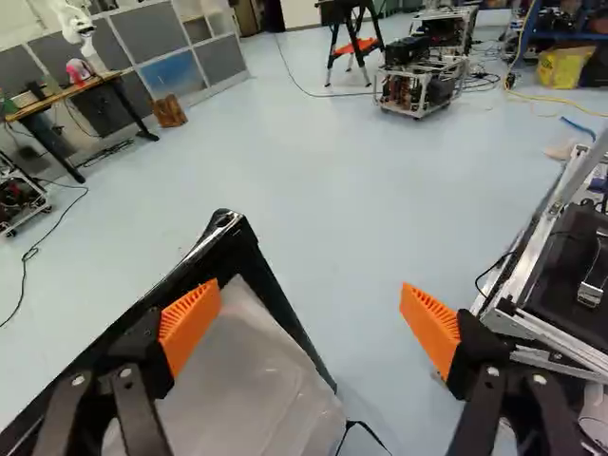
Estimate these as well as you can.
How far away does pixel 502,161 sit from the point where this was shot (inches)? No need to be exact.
58 in
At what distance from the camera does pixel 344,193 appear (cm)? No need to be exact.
152 cm
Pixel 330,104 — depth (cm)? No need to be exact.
261 cm
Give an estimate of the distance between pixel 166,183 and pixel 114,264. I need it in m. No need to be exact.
0.90 m
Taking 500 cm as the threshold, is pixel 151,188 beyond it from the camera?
no
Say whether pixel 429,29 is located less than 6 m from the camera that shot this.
yes
